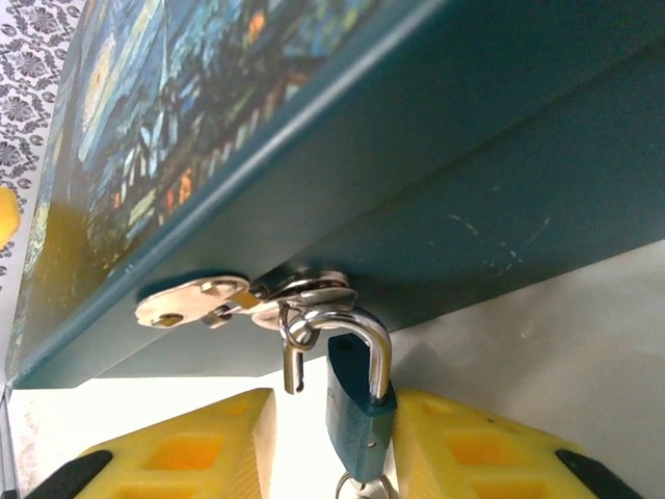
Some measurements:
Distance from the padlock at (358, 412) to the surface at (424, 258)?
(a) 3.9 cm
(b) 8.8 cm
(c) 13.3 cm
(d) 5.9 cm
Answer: a
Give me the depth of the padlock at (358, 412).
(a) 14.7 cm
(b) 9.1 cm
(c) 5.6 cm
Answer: b
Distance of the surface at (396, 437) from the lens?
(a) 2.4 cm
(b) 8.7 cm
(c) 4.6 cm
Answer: b
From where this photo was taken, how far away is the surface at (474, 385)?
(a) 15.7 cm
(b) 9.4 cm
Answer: b
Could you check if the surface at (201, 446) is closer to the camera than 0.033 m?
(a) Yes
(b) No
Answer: b
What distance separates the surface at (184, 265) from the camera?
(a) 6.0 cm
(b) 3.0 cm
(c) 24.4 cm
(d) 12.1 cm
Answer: a
